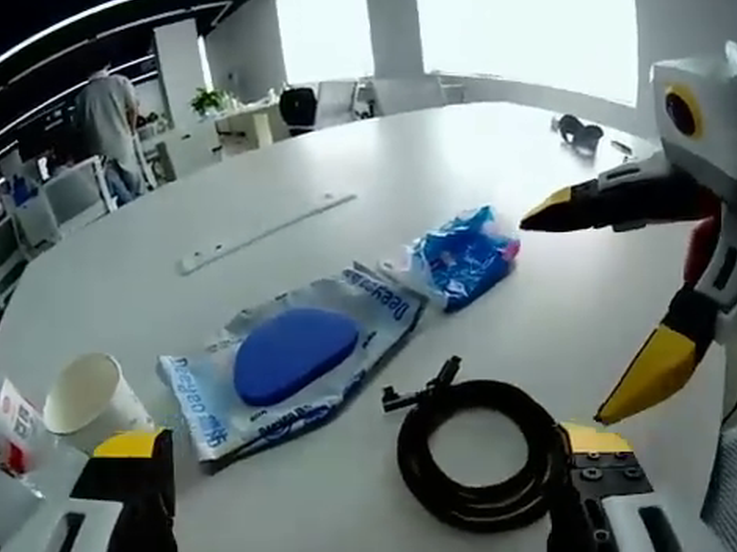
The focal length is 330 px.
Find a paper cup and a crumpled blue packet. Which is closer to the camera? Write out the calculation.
Paper cup: pixel (93, 400), depth ≈ 17.8 cm
Crumpled blue packet: pixel (464, 254), depth ≈ 33.1 cm
Comparison: 17.8 < 33.1
Closer: paper cup
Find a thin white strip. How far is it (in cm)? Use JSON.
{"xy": [265, 231], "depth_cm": 46.3}
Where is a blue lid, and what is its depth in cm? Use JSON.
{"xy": [289, 361], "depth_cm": 25.2}
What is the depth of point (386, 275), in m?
0.327
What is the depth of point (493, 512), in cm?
14.5
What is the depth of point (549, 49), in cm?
146.4
